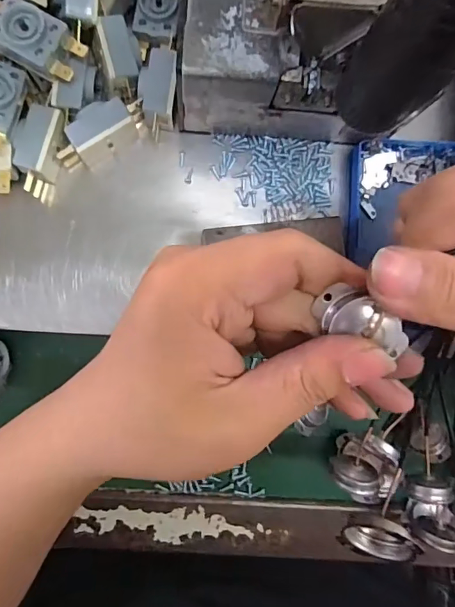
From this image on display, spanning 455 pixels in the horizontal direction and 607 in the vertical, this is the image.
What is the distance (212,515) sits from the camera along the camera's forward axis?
0.302 meters

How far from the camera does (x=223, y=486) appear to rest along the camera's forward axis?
303 mm

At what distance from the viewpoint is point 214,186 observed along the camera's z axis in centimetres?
27.6

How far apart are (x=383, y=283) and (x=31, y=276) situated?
0.689 ft

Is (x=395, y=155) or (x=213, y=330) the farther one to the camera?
(x=395, y=155)

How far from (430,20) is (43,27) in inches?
7.46

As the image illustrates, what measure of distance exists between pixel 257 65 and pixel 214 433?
0.158m

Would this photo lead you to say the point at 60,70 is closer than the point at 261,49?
No

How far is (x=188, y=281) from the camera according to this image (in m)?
0.142

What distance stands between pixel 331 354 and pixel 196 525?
0.675ft

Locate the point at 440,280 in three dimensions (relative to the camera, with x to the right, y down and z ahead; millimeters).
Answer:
(63, -7, 138)

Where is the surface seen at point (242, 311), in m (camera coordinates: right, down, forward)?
(0.005, 0.003, 0.146)

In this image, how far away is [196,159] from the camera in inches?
10.86

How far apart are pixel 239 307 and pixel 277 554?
0.230 m

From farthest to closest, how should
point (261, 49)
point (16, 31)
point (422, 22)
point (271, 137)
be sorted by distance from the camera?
point (271, 137) → point (16, 31) → point (261, 49) → point (422, 22)

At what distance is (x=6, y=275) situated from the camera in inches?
10.46

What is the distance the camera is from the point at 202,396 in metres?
0.156

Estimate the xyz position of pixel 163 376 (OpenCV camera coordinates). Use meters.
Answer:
(-0.022, 0.024, 0.150)

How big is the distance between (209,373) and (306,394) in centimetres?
3.3

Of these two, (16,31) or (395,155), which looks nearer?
(16,31)

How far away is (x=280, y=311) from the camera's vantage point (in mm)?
158

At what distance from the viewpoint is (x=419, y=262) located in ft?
0.454

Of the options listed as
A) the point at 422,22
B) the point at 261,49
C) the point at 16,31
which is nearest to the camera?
the point at 422,22
